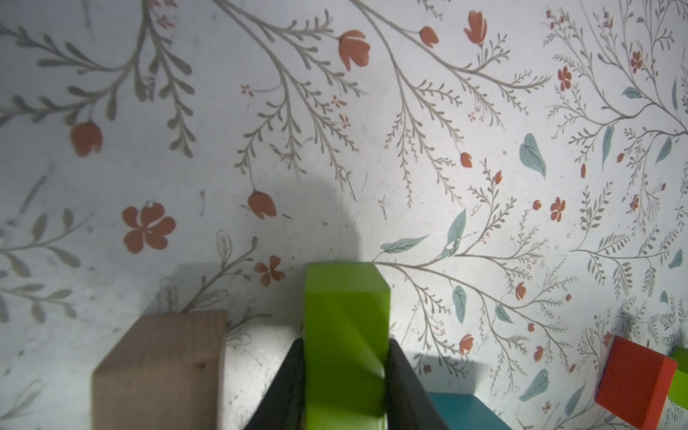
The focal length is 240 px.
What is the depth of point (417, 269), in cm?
12.7
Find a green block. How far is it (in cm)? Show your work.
Location: (359, 372)
Edges: (304, 345), (388, 347)
Apparent size = sqrt((388 - 304)**2 + (347 - 345)**2) = 84 px
Real size ~ 2.8 cm
Depth = focal length * real size / apparent size = 240 * 2.8 / 84 = 8.0 cm
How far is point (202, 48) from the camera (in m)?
0.083
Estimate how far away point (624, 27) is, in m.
0.174
